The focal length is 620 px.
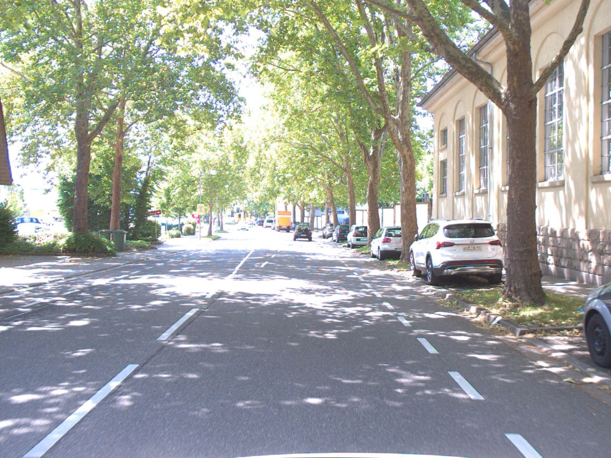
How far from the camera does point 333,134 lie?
5024 centimetres

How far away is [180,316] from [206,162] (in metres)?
49.4

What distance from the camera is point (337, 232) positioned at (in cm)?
5360

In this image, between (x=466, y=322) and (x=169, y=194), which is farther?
(x=169, y=194)

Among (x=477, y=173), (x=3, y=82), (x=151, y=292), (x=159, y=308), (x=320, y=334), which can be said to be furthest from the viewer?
(x=3, y=82)

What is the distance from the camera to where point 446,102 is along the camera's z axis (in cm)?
3049

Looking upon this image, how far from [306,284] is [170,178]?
1730 inches

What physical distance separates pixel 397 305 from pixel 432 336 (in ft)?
10.7

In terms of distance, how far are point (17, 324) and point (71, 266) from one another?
44.4ft

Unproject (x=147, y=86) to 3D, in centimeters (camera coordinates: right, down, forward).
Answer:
(-633, -546, 2492)

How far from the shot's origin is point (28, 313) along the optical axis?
10.8 meters

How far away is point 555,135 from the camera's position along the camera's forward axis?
1780 cm

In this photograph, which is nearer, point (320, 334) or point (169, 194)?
point (320, 334)

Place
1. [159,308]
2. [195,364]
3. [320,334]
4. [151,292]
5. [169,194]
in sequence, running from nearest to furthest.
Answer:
1. [195,364]
2. [320,334]
3. [159,308]
4. [151,292]
5. [169,194]

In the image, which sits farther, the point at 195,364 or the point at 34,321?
the point at 34,321

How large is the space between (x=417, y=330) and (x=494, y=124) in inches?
604

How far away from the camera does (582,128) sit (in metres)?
15.3

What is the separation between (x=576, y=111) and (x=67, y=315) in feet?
42.1

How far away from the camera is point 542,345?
805 centimetres

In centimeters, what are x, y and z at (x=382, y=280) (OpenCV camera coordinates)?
(218, 138, 1738)

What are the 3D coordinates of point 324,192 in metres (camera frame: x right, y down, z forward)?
(1.96, -3.58, 62.54)

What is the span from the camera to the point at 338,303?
12.1 m

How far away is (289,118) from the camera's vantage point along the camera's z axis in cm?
4157
